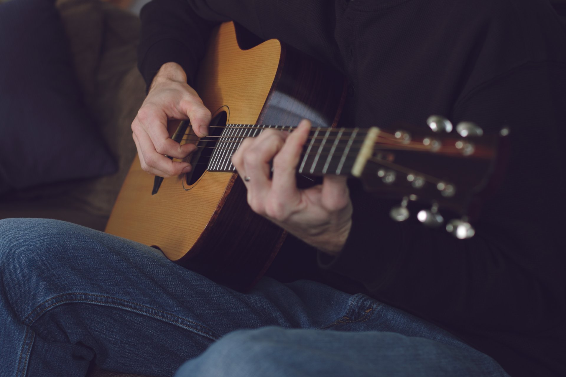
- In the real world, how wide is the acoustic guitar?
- Close to 422 millimetres.
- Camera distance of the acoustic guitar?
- About 1113 millimetres from the camera.
